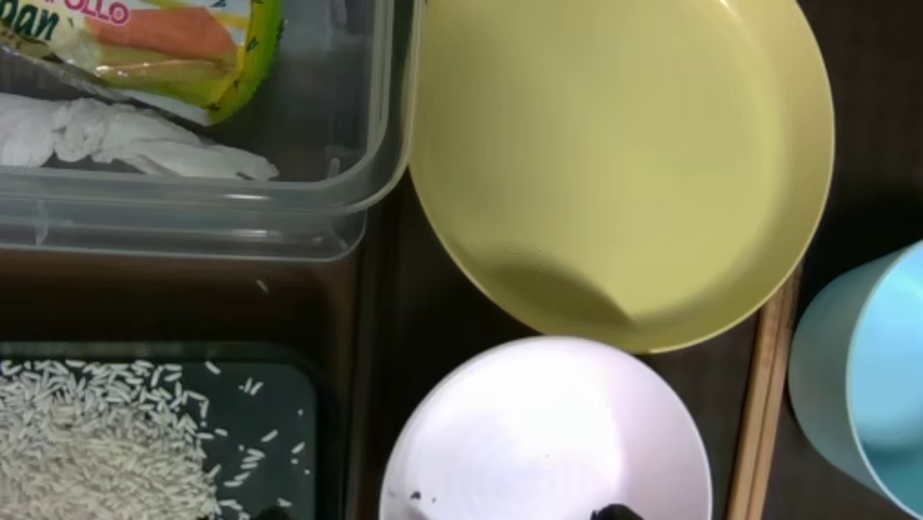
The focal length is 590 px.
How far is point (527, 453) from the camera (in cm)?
24.4
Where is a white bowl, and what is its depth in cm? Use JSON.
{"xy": [551, 435], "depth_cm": 24.4}
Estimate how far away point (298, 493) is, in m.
0.230
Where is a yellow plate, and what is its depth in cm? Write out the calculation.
Position in the image: (624, 146)
Opposite edges: (413, 176), (829, 176)
Apparent size = 829 − 413 = 416 px
Real size ≈ 17.5 cm
Distance = focal length × real size / apparent size = 590 × 17.5 / 416 = 24.8 cm
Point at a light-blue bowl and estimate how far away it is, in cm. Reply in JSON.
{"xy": [902, 373], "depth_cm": 27.7}
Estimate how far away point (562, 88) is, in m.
0.249
